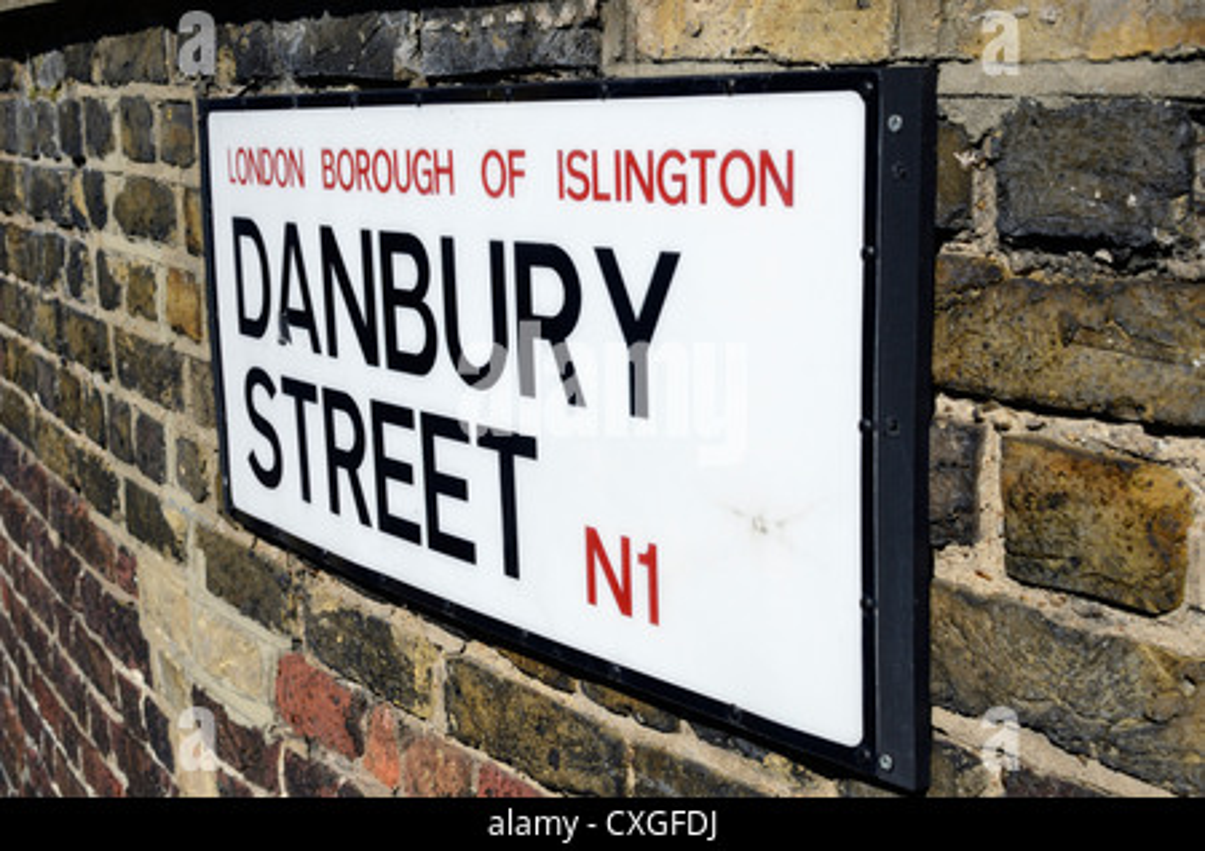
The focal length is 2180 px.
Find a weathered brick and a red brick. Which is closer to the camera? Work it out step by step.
Weathered brick: at (1093, 172), depth: about 99.3 cm
Red brick: at (317, 705), depth: about 154.9 cm
Compare the depths: 99.3 < 154.9
Answer: weathered brick
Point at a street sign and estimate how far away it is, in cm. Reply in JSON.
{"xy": [601, 375], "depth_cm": 119.2}
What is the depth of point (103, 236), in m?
1.808
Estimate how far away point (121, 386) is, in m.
1.809
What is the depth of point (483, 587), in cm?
132.2
